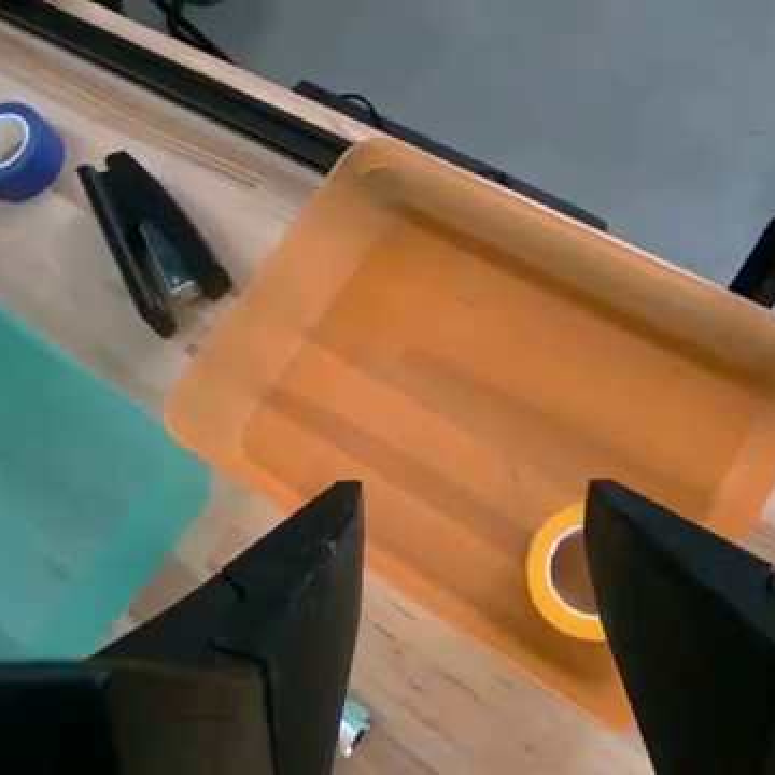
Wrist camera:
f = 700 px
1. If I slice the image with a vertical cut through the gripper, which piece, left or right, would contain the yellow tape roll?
right
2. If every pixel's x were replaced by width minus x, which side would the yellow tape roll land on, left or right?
left
